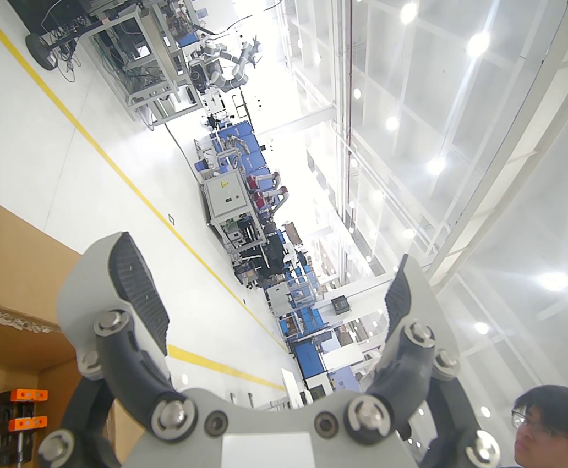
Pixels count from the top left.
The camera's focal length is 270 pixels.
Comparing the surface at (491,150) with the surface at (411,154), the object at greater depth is the surface at (411,154).
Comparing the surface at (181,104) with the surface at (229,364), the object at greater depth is the surface at (181,104).
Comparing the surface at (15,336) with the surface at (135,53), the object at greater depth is the surface at (135,53).
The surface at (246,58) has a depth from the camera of 3.44 m.
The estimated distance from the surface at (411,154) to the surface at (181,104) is 6.27 m.
